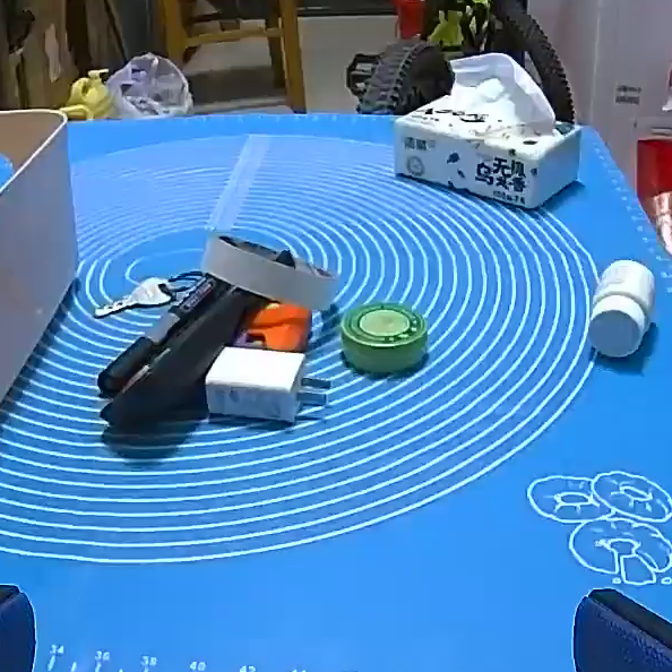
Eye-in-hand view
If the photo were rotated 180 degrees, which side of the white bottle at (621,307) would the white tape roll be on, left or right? right
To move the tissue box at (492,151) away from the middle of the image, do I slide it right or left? right
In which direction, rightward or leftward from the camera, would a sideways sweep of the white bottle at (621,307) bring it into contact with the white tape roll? leftward
